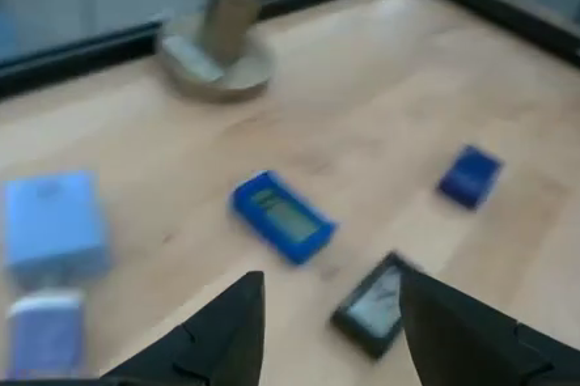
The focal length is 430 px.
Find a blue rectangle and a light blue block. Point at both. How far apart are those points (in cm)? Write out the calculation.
Blue rectangle: at (278, 212), depth ≈ 27.2 cm
Light blue block: at (54, 219), depth ≈ 21.7 cm
Gap in the image plane ≈ 11.4 cm
Depth gap = 27.2 - 21.7 = 5.5 cm
Straight-line distance = sqrt(gap in the image plane^2 + depth gap^2) = sqrt(11.4^2 + 5.5^2) = 12.7 cm
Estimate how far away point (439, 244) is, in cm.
30.3
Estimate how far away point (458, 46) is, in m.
0.537
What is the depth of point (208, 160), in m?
0.308
